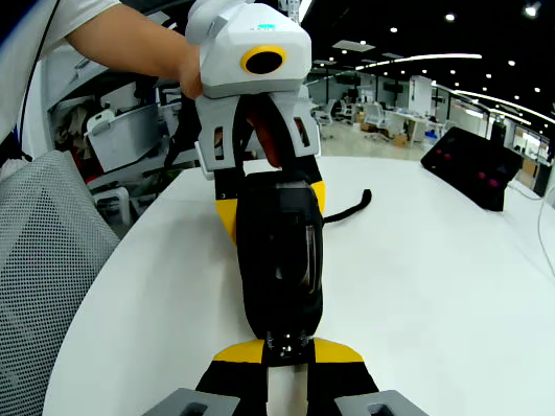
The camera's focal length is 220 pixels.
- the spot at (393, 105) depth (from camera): 4.54 m
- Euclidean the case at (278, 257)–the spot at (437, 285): 0.15 m
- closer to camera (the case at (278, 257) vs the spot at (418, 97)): The case at (278, 257)
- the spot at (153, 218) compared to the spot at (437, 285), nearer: The spot at (437, 285)
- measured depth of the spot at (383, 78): 4.42 m
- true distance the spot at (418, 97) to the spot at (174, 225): 5.74 m
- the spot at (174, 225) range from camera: 0.26 m
